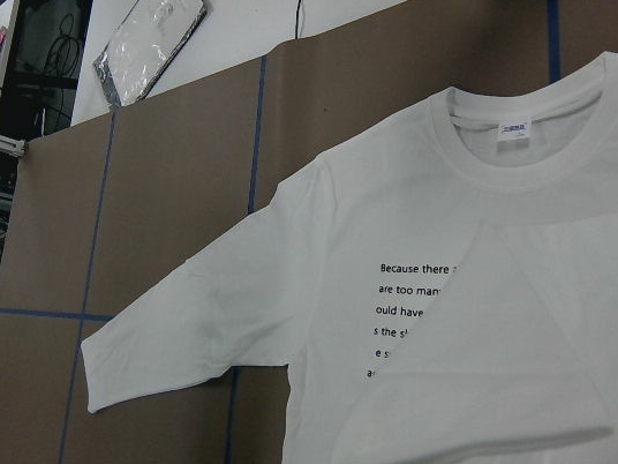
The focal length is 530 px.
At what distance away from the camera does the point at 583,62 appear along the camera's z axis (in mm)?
507

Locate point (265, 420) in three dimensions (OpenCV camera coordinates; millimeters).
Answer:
(-53, 230, 656)

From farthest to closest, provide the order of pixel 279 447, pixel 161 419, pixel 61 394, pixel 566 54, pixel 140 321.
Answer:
pixel 61 394
pixel 140 321
pixel 161 419
pixel 279 447
pixel 566 54

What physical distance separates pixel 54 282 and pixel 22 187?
1.045ft

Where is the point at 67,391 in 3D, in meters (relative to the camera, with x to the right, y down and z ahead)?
(-0.424, 0.281, 0.930)

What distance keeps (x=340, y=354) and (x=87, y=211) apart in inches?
25.26

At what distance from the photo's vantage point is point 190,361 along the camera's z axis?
0.753 m

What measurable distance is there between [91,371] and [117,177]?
13.61 inches

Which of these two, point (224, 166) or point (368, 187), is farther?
point (224, 166)

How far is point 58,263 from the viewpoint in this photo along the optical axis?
104.2 cm

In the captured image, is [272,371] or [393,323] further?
[272,371]

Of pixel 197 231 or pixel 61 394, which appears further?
pixel 61 394

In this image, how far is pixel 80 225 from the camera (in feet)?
3.352

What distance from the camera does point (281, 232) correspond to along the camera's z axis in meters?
0.697

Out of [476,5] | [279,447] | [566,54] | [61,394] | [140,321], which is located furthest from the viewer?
[61,394]

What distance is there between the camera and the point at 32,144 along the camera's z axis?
1.230 m

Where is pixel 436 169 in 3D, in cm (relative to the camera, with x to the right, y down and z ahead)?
(13.7, -6.8, 57.8)

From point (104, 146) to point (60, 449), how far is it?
55.4 cm

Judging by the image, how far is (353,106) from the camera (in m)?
0.666

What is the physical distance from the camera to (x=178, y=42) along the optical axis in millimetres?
1104

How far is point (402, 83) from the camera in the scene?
24.66 inches

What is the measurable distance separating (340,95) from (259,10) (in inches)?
15.44

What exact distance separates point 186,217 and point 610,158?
1.892 feet
